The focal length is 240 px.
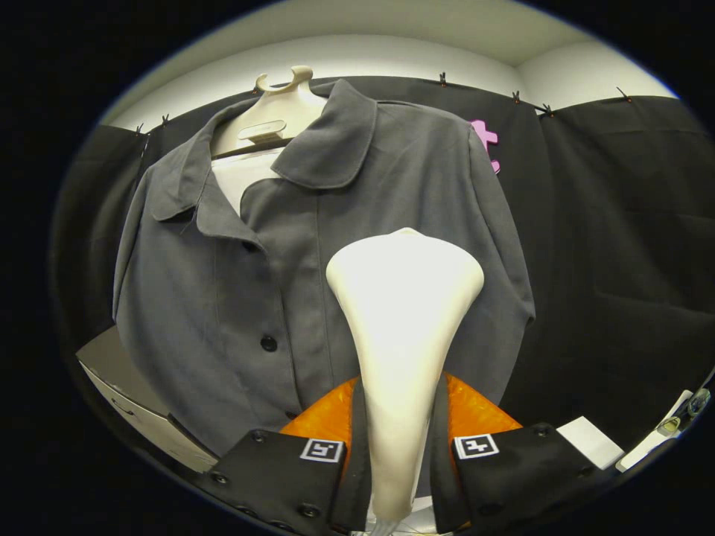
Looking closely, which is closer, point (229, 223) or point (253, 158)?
point (229, 223)

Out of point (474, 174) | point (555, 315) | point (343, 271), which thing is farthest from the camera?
point (555, 315)

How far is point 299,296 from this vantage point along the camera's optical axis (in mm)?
189

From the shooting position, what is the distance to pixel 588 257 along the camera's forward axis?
65.4 cm

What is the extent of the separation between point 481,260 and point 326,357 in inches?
6.09

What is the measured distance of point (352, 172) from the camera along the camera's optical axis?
179mm

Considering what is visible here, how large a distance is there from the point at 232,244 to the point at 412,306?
148 mm

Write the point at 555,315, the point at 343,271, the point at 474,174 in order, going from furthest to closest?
the point at 555,315, the point at 474,174, the point at 343,271

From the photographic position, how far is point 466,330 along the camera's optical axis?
0.177 m

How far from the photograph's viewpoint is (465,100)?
2.521 feet

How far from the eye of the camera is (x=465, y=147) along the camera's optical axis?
0.585 feet

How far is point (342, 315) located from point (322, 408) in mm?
100

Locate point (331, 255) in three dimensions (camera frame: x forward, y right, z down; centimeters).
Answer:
(18.8, -2.0, -1.1)

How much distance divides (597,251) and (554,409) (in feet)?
3.020

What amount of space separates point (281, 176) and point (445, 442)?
21.1cm

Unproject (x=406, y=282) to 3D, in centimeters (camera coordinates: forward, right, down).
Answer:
(13.7, 2.8, 0.9)

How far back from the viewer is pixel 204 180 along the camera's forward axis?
170mm

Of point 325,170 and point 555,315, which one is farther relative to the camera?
point 555,315

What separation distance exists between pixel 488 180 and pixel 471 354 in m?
0.168

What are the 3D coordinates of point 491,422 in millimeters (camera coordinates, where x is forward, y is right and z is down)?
(67, 50, 71)

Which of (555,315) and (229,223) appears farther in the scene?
(555,315)

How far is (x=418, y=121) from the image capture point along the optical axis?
18.6 centimetres

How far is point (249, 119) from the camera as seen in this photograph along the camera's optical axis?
0.647 ft
